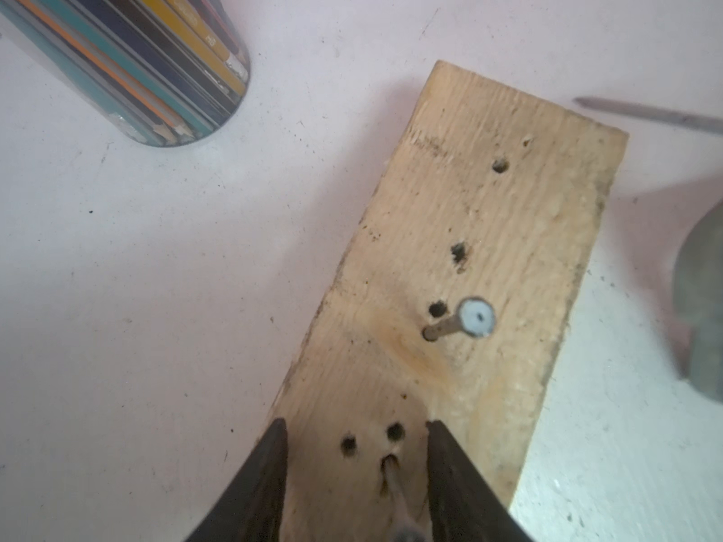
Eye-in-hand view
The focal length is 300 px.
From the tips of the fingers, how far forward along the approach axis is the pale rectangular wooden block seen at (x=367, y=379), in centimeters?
1.3 cm

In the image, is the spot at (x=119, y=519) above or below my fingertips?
below

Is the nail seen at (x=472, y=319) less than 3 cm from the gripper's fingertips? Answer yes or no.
no

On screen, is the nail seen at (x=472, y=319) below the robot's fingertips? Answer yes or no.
no

